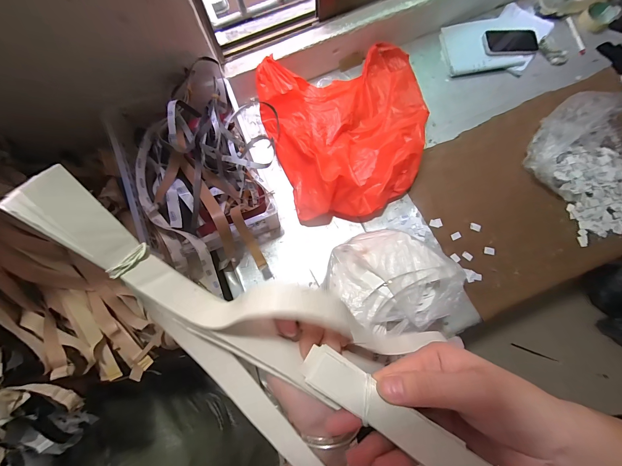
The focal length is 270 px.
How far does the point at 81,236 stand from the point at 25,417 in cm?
54.9

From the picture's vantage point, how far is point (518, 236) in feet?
2.23

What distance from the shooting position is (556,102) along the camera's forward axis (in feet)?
2.51

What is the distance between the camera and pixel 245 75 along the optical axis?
30.13 inches

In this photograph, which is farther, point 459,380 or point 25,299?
point 25,299

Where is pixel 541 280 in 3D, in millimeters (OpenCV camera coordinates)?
(538, 110, 628)

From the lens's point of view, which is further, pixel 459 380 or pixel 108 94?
pixel 108 94

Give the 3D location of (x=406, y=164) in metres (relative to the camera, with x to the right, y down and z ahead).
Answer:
(0.238, -0.171, 0.669)

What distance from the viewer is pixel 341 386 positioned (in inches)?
7.49

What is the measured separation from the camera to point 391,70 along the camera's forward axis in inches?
31.01

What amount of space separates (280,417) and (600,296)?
5.702ft

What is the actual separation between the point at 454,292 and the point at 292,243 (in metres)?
0.38

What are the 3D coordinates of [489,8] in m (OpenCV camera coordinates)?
(0.564, -0.711, 0.850)

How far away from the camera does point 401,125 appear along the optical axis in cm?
72.2

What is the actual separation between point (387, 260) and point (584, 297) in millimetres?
1426

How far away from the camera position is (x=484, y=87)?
0.79 metres

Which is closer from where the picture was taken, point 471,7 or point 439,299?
point 439,299

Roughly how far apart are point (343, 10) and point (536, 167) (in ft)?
2.13

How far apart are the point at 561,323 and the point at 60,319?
189.6 cm

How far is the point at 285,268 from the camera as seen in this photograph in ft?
2.26

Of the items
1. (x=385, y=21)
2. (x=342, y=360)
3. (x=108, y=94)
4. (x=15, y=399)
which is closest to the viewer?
(x=342, y=360)

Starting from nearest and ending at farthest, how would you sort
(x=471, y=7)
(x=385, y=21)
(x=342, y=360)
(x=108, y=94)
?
(x=342, y=360) → (x=108, y=94) → (x=385, y=21) → (x=471, y=7)

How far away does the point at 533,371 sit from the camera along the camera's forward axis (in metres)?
1.28
